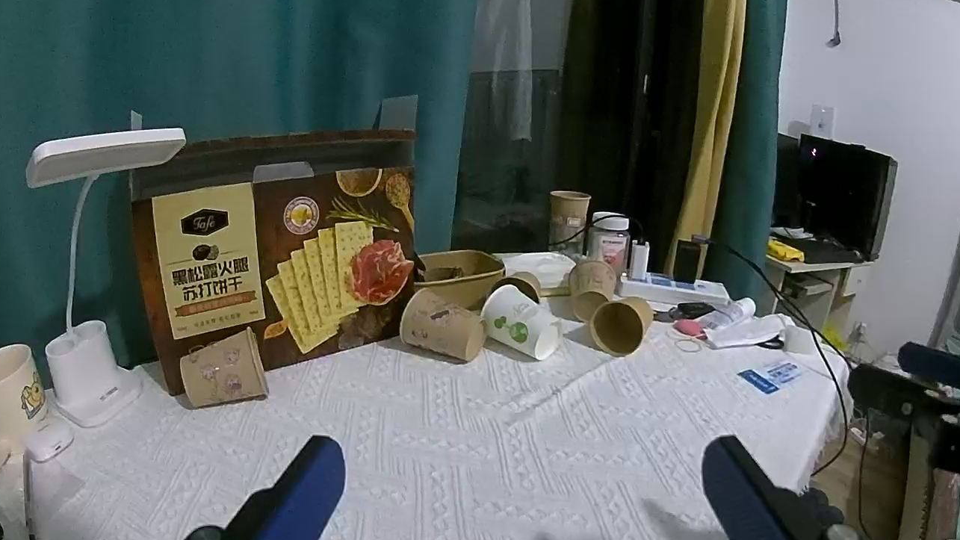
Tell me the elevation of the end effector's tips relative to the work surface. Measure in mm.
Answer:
To bring its tips level with the work surface, the hand must descend 193mm.
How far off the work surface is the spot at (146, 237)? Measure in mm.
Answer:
Measured up from the work surface, the spot at (146, 237) is at 179mm.
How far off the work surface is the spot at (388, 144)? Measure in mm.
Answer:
Measured up from the work surface, the spot at (388, 144) is at 245mm.
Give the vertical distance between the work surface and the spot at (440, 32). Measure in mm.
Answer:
Measured up from the work surface, the spot at (440, 32) is at 402mm.
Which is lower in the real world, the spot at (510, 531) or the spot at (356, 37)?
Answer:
Of the spot at (510, 531) and the spot at (356, 37), the spot at (510, 531) is lower.
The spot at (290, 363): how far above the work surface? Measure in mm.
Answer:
Relative to the work surface, the height of the spot at (290, 363) is 0mm.
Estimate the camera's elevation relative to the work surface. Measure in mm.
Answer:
The camera is 276mm above the work surface.
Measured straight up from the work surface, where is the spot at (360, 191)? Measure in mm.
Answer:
Measured up from the work surface, the spot at (360, 191) is at 192mm.
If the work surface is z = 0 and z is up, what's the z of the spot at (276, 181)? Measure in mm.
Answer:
Measured up from the work surface, the spot at (276, 181) is at 214mm.
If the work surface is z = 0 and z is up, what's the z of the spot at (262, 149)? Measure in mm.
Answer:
Measured up from the work surface, the spot at (262, 149) is at 250mm.
